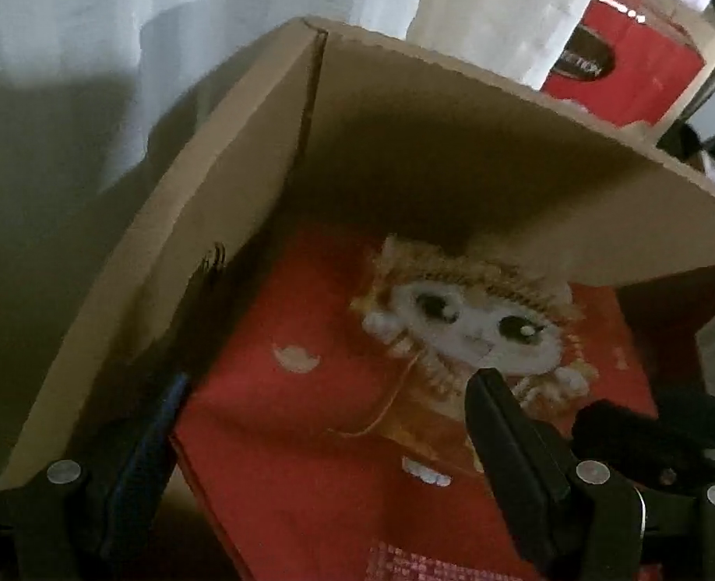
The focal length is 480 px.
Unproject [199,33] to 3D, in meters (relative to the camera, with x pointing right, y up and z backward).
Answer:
(-0.063, 0.103, -0.165)

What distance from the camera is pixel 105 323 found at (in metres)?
0.096

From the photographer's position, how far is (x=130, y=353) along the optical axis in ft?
0.354

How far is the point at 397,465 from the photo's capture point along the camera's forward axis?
123 mm

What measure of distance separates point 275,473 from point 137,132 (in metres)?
0.112

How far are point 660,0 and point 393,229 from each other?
546mm

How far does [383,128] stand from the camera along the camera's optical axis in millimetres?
194

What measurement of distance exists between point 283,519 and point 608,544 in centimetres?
6.9

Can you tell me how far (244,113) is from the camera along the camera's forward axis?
13.4 centimetres

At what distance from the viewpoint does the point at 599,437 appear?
0.410ft

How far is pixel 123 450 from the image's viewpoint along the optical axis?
8.1cm

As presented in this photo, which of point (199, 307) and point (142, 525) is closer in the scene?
point (142, 525)

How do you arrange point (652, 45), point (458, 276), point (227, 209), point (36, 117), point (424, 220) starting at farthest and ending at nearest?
point (652, 45)
point (424, 220)
point (458, 276)
point (227, 209)
point (36, 117)

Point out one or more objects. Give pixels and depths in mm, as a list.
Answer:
- flat red gift box (412,498): 115 mm
- open cardboard carton (147,311): 112 mm

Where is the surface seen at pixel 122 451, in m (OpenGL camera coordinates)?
(-0.044, -0.032, -0.081)

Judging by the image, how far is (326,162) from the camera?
0.215 meters

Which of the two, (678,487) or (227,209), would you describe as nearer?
(678,487)

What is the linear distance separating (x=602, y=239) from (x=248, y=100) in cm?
17.5
